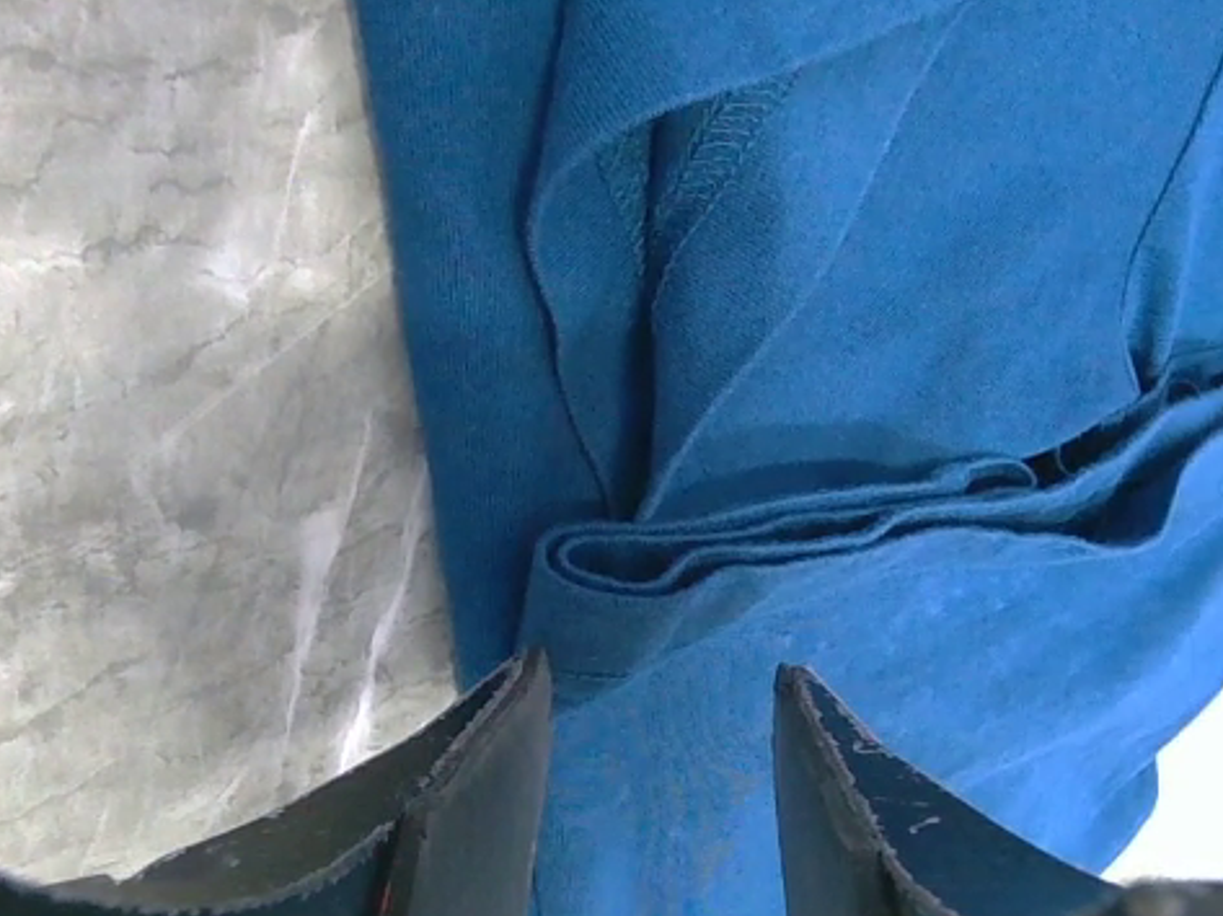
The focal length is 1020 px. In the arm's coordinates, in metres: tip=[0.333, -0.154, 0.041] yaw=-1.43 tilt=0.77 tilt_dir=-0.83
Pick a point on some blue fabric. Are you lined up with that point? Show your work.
Blue fabric: pixel (826, 153)
Spot straight below the gripper: (618, 651)
Offset right in the image ≈ 0.032 m
Offset up in the image ≈ 0.070 m
Image right, in the arm's axes = (cos(yaw), sin(yaw)) = (cos(-1.43), sin(-1.43)) = (0.140, -0.990)
Image up, in the arm's axes = (-sin(yaw), cos(yaw)) = (0.990, 0.140)
Move = offset right * image right + offset up * image up = 0.032 * (0.140, -0.990) + 0.070 * (0.990, 0.140) = (0.074, -0.022) m
Target = tip + move = (0.333, -0.154) + (0.074, -0.022) = (0.407, -0.176) m
Distance to move = sqrt(0.074^2 + (-0.022)^2) = 0.077 m
Lined up (within 0.02 m)? 0.077 >= 0.02, so no
